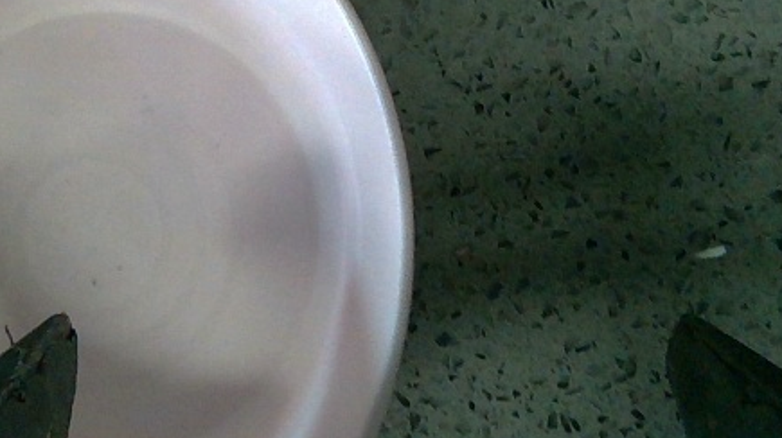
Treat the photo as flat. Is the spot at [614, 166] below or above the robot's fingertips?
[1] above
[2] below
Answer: [1] above
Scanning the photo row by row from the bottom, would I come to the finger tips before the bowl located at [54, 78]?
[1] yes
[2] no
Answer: [1] yes
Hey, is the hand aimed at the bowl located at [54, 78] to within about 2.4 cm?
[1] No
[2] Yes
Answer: [1] No
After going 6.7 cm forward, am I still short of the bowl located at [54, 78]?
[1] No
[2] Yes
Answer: [1] No
